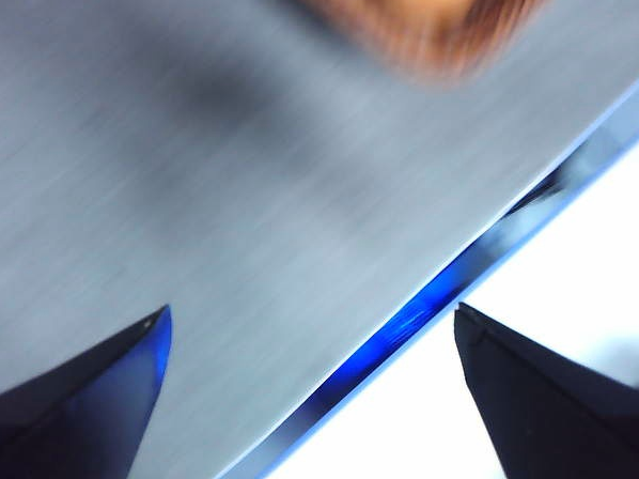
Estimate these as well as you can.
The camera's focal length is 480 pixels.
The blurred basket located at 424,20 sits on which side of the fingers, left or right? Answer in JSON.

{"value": "right"}

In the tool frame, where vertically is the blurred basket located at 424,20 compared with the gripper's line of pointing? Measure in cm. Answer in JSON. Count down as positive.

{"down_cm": -8.4}

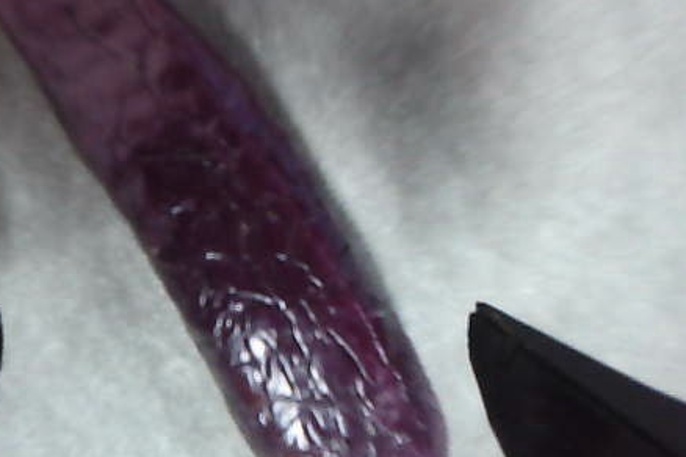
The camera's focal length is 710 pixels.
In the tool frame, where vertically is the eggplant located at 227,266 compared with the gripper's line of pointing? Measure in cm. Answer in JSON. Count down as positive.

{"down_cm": -1.5}

